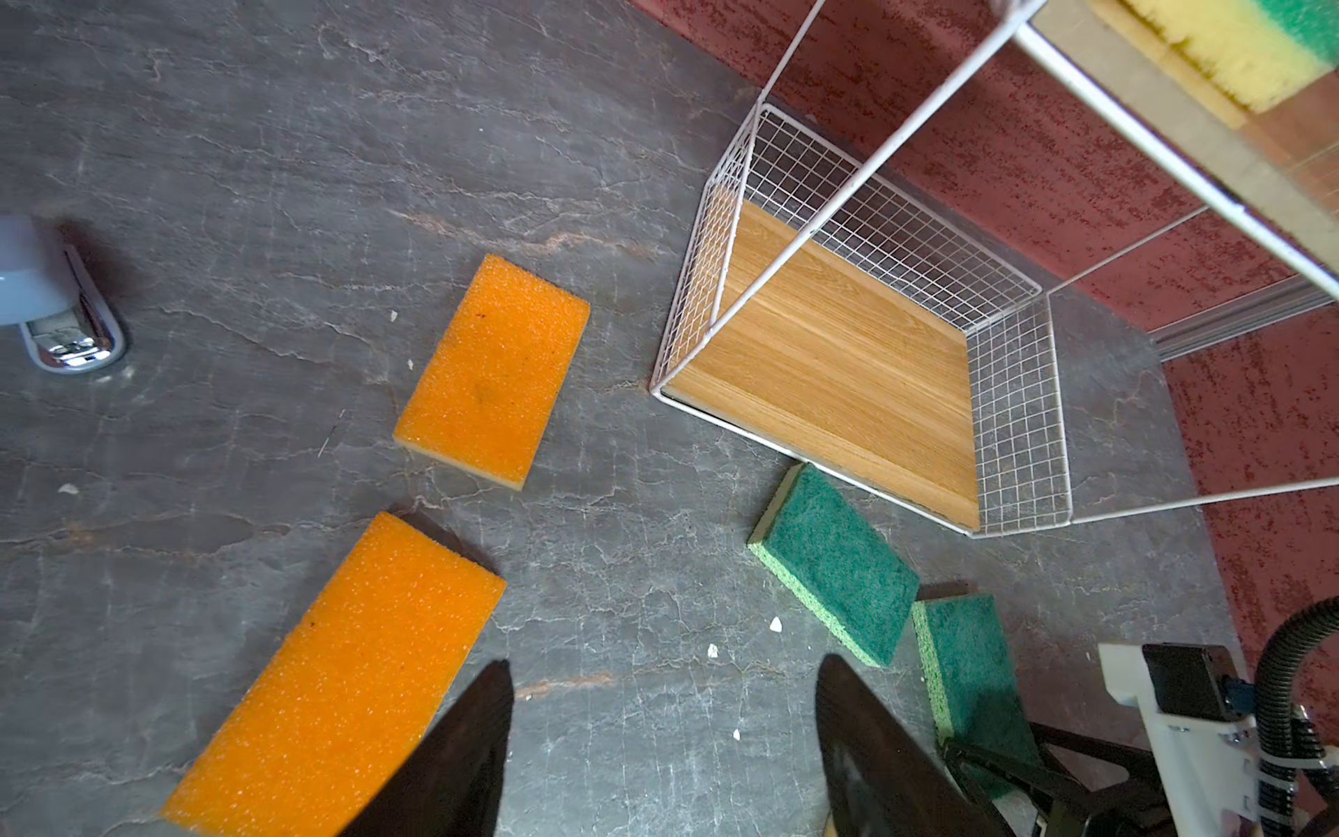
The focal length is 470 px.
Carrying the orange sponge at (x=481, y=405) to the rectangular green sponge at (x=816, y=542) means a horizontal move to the right in the frame.
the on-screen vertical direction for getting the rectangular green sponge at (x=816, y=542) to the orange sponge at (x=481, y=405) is up
